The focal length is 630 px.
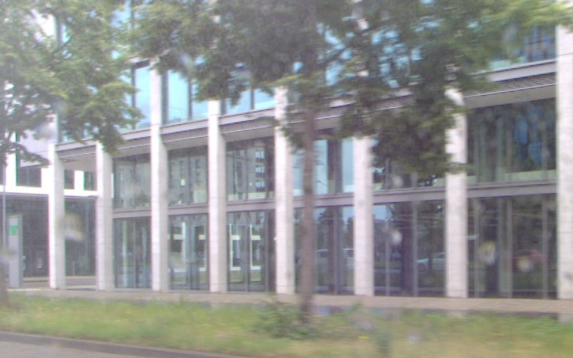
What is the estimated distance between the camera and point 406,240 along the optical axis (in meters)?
25.6

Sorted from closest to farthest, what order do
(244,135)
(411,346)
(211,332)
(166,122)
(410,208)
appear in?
(411,346)
(211,332)
(410,208)
(244,135)
(166,122)

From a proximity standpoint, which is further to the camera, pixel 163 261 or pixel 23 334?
pixel 163 261

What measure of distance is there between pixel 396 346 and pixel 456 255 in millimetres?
11892

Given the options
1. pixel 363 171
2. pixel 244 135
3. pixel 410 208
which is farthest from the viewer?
pixel 244 135

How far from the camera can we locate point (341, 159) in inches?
1123

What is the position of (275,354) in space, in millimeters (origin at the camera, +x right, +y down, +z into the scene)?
(-148, 2506, 9209)

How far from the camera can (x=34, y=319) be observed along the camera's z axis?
545 inches

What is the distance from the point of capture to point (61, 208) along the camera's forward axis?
3536 cm

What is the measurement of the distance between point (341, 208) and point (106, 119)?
42.2 feet

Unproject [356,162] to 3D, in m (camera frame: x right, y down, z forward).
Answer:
(2.62, -0.59, 23.29)

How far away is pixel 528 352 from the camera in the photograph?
29.8 feet

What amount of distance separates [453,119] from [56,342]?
8183 millimetres

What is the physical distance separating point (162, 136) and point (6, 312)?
53.1 feet

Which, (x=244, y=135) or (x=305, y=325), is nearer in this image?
(x=305, y=325)

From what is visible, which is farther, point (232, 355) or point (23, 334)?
point (23, 334)

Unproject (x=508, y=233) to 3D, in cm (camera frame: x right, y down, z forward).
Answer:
(783, 178, 2126)

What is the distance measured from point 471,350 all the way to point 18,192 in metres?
50.7

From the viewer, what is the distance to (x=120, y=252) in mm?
38072

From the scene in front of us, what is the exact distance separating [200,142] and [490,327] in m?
20.8

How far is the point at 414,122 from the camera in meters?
11.1

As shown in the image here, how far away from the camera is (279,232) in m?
25.4

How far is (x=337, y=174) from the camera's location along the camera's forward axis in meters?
26.4
